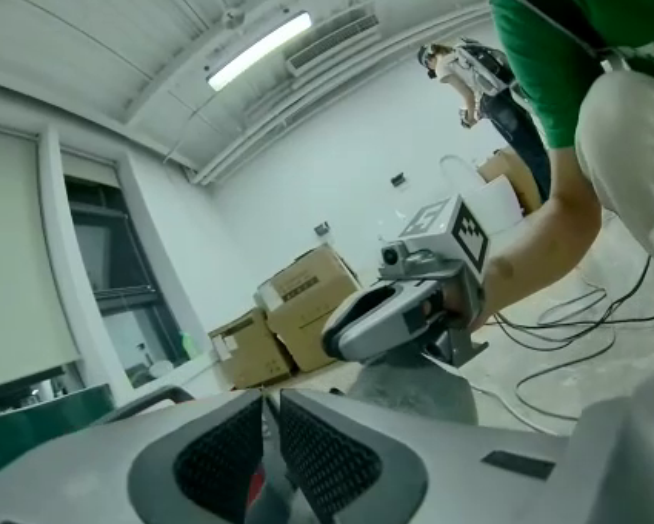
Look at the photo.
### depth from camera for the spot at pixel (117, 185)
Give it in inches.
60.4 in

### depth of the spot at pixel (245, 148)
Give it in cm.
266.1 cm

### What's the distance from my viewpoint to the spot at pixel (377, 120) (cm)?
275.2 cm

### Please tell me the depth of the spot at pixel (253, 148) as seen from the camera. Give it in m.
2.855 m

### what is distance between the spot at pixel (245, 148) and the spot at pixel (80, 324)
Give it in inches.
103.8 in

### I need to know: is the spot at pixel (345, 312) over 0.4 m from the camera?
nope

